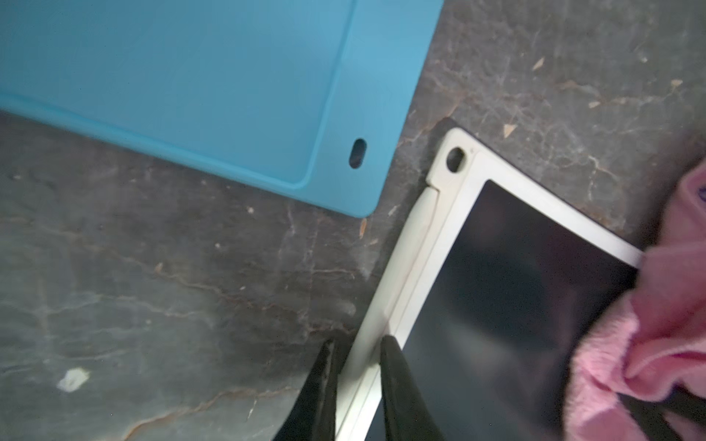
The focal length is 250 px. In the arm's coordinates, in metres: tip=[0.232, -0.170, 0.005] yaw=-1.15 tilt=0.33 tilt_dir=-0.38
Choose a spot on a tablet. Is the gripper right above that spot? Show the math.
Tablet: at (506, 271)
Going straight down, the gripper lands at: (355, 354)
Error right in the image ~ 0.059 m
Error up in the image ~ 0.028 m
Image right, in the arm's axes = (cos(yaw), sin(yaw)) = (cos(-1.15), sin(-1.15)) = (0.408, -0.913)
Image up, in the arm's axes = (-sin(yaw), cos(yaw)) = (0.913, 0.408)
Move = error right * image right + error up * image up = 0.059 * (0.408, -0.913) + 0.028 * (0.913, 0.408) = (0.050, -0.042) m
New position = tip + move = (0.232, -0.170) + (0.050, -0.042) = (0.282, -0.212) m
Length of the move = sqrt(0.050**2 + (-0.042)**2) = 0.065 m
Lined up (within 0.02 m)? 0.065 >= 0.02, so no
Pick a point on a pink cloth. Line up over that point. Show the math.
Pink cloth: at (641, 352)
Going straight down, the gripper lands at: (355, 354)
Error right in the image ~ 0.130 m
Error up in the image ~ -0.013 m
Image right, in the arm's axes = (cos(yaw), sin(yaw)) = (cos(-1.15), sin(-1.15)) = (0.408, -0.913)
Image up, in the arm's axes = (-sin(yaw), cos(yaw)) = (0.913, 0.408)
Move = error right * image right + error up * image up = 0.130 * (0.408, -0.913) + (-0.013) * (0.913, 0.408) = (0.041, -0.124) m
New position = tip + move = (0.232, -0.170) + (0.041, -0.124) = (0.273, -0.294) m
Length of the move = sqrt(0.041**2 + (-0.124)**2) = 0.131 m
Lined up to begin with (within 0.02 m)? 0.131 >= 0.02, so no
